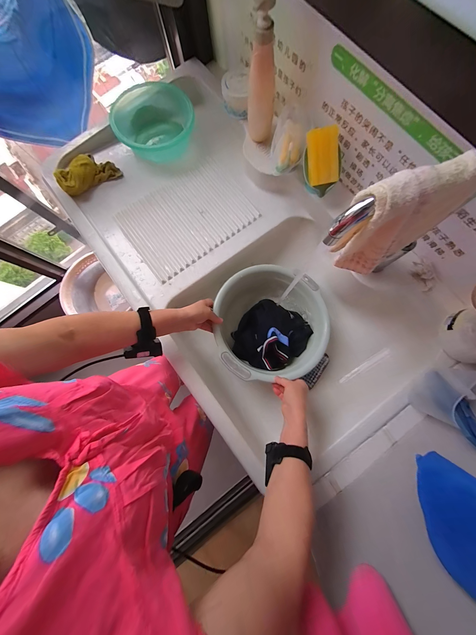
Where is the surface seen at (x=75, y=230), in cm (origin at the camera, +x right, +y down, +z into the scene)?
(-78.3, -41.7, 107.9)

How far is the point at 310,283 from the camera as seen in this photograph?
0.64 metres

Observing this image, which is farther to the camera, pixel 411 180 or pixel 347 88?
pixel 347 88

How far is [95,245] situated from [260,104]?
1.776 feet

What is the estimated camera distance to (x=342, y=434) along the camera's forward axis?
1.623 ft

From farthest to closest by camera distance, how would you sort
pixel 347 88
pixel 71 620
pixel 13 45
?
pixel 13 45 → pixel 347 88 → pixel 71 620

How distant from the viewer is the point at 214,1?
1.771 feet

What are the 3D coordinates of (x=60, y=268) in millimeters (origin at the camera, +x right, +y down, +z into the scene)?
(-846, -231, 1068)

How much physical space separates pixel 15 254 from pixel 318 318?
115.4 cm

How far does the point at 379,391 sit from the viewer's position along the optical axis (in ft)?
1.74

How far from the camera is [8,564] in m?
0.14

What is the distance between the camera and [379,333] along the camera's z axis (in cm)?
63.9

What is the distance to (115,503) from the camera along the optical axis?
0.632ft

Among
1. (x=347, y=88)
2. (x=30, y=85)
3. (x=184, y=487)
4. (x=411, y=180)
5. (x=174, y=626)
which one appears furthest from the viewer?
(x=30, y=85)

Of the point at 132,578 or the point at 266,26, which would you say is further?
the point at 266,26

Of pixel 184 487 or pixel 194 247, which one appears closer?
pixel 184 487

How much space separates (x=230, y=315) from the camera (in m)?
0.70

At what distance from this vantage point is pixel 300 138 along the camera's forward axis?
520 mm

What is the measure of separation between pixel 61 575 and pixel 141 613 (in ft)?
0.21

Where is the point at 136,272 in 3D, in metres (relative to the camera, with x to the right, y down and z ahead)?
(-0.267, -0.118, 0.591)

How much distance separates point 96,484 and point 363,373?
0.63 m

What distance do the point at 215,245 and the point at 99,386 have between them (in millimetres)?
455

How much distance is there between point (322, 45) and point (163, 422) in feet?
2.38
